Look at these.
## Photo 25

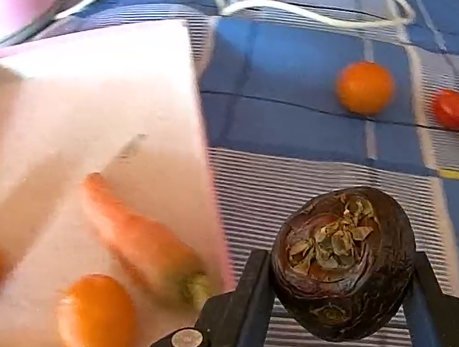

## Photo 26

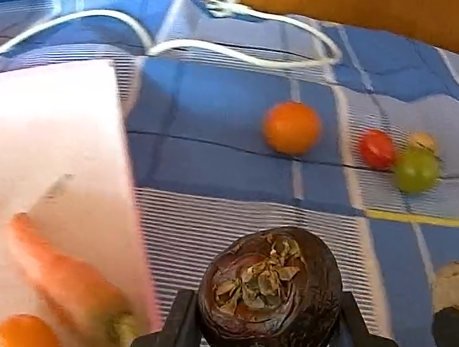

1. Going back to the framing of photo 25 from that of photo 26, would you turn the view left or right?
left
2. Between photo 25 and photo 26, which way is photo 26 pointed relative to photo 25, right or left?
right
